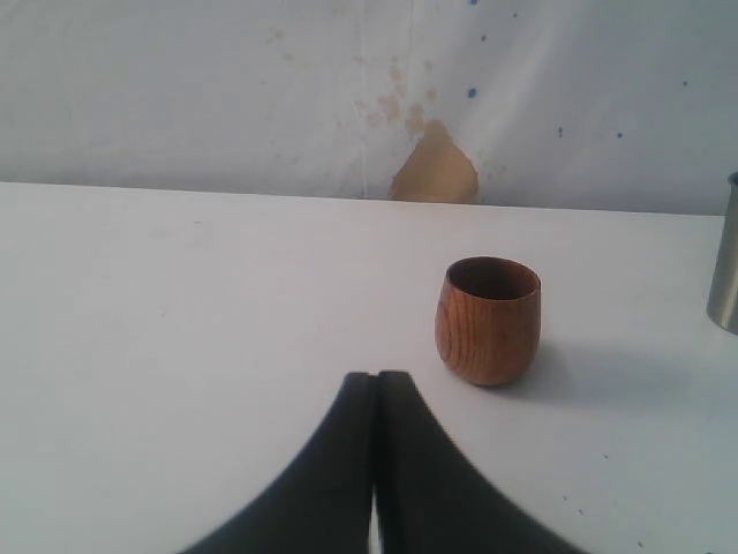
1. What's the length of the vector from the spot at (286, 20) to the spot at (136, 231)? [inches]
12
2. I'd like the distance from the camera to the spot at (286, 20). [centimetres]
68
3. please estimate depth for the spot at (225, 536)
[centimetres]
6
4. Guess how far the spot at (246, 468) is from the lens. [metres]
0.34
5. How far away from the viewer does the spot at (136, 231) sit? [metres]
0.65
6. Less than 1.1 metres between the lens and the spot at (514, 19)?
Yes
